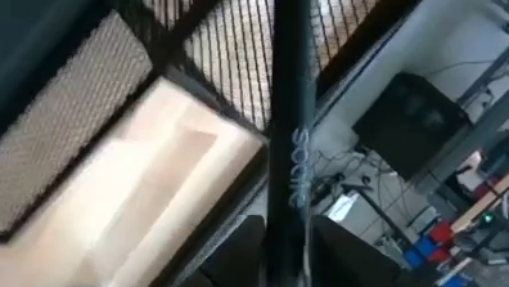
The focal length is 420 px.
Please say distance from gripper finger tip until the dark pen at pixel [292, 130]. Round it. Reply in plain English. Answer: The straight-line distance between the gripper tips and the dark pen at pixel [292, 130] is 0.03m.
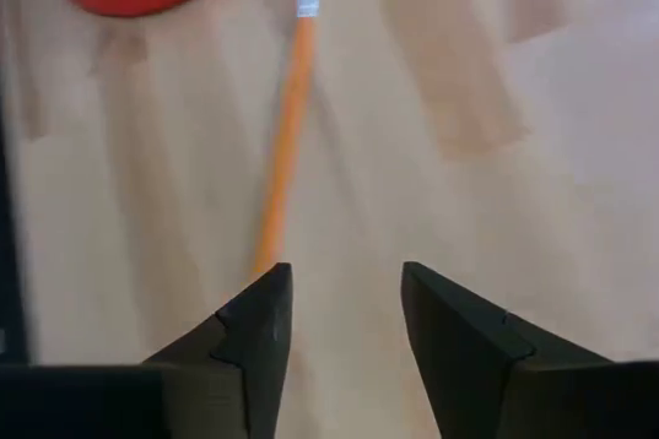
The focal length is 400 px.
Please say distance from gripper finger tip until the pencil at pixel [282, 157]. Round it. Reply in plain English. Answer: The straight-line distance between the gripper tips and the pencil at pixel [282, 157] is 0.11m.
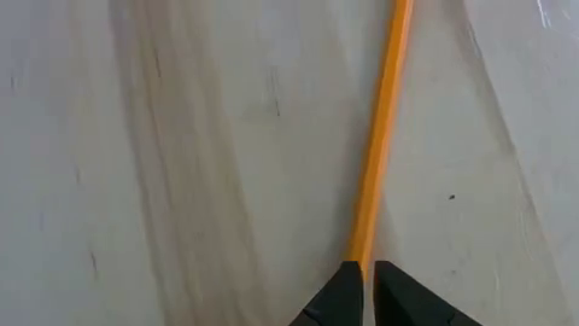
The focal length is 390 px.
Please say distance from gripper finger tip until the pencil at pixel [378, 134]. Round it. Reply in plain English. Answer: The straight-line distance between the gripper tips and the pencil at pixel [378, 134] is 0.05m.
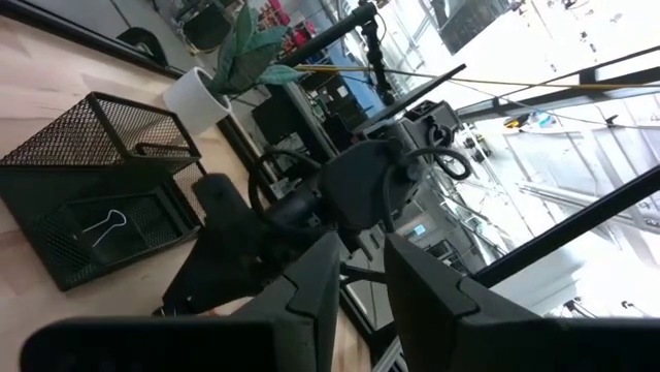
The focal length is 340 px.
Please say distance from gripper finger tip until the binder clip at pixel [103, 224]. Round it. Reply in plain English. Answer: The straight-line distance between the gripper tips and the binder clip at pixel [103, 224] is 0.27m.
